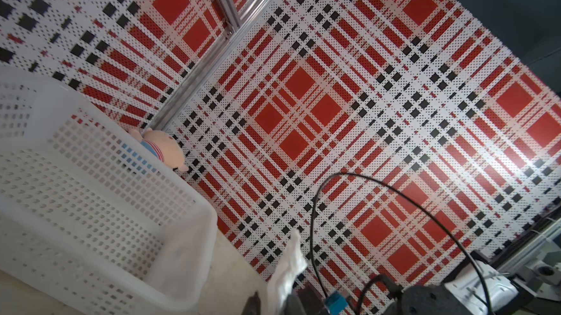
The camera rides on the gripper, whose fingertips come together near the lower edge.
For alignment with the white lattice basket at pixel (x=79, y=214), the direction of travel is left.
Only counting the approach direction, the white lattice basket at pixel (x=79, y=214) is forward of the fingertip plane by 21.6 cm.
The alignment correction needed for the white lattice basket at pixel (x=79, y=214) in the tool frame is 29.7 cm left and 10.1 cm down.
